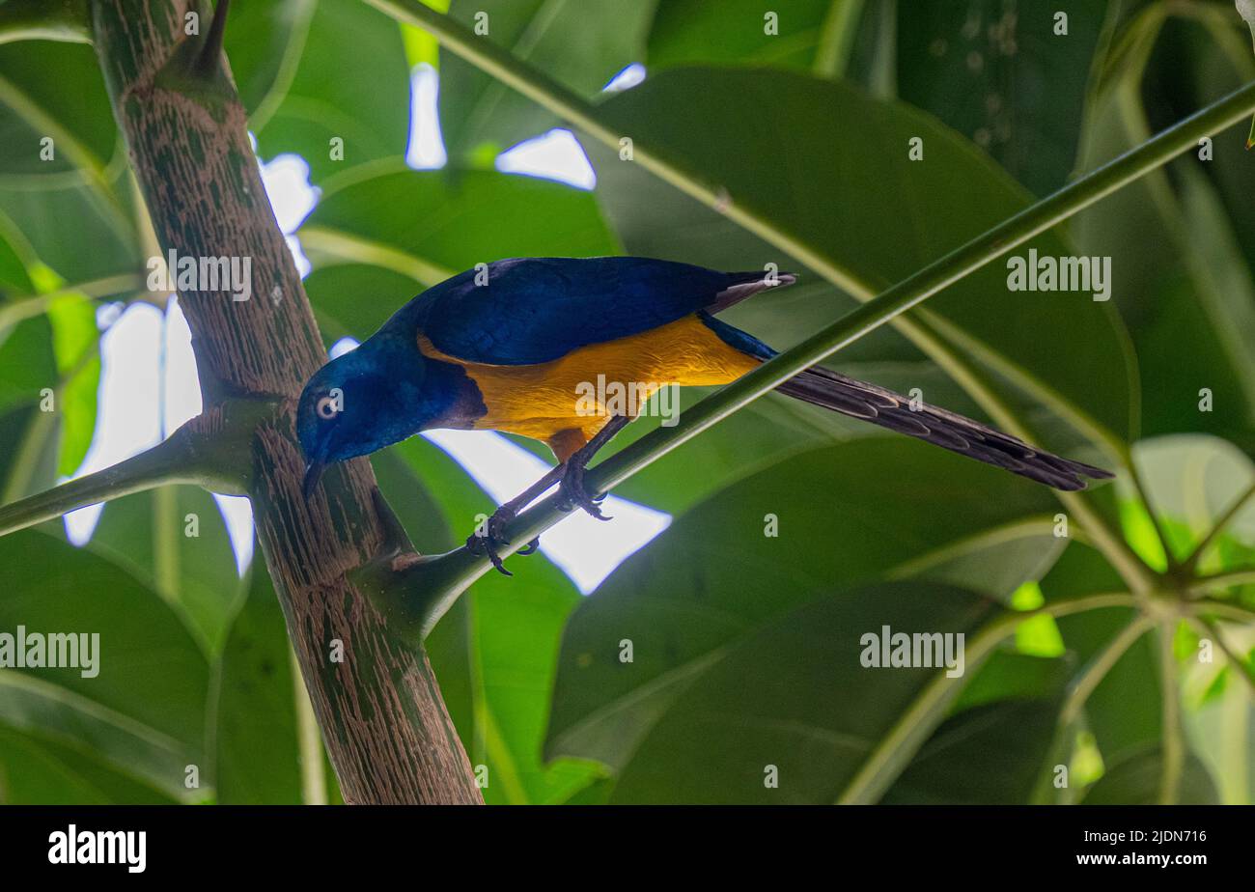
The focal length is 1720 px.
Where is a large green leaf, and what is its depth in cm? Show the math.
Position in the image: (861, 216)
Edge pixels: (616, 96), (1125, 355)
Span in the image = √((1125 − 616)² + (355 − 96)²) = 571 px
Actual span ≈ 16.5 cm
Distance = focal length × actual span / span in the image = 1720 × 16.5 / 571 = 49.7 cm
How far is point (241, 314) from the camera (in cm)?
43.9
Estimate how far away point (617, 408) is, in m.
0.550
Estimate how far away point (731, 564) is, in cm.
50.2
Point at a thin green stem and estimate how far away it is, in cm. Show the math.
Position in the image: (946, 693)
Edge pixels: (839, 800), (1128, 593)
Span in the image = √((1128 − 839)² + (800 − 593)²) = 355 px
Actual span ≈ 10.3 cm
Distance = focal length × actual span / span in the image = 1720 × 10.3 / 355 = 49.9 cm
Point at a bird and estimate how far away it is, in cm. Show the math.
Position in the image: (572, 344)
Edge pixels: (327, 363), (1105, 476)
Span in the image = √((1105 − 327)² + (476 − 363)²) = 786 px
Actual span ≈ 24.6 cm
Distance = focal length × actual span / span in the image = 1720 × 24.6 / 786 = 53.8 cm
